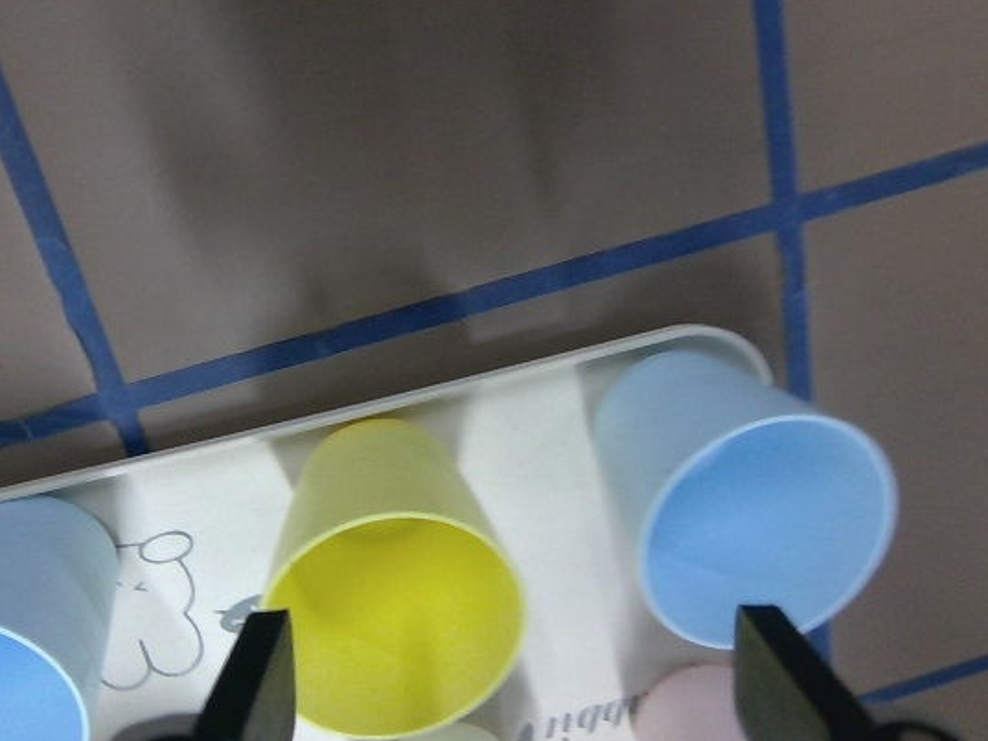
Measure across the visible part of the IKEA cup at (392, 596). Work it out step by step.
True size ~ 9.9 cm
Edges: (340, 429), (434, 727)
Size in pixels = sqrt((434 - 340)**2 + (727 - 429)**2) = 312 px
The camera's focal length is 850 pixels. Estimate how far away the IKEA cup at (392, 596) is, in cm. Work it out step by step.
Distance from the camera = focal length * true size / size in pixels = 850 * 9.9 / 312 = 27.0 cm
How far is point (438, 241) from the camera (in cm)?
28.8
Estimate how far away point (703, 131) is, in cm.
28.8
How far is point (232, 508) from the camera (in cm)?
30.7
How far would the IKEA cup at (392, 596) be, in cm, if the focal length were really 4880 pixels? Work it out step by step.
Distance from the camera = focal length * true size / size in pixels = 4880 * 9.9 / 312 = 154.8 cm
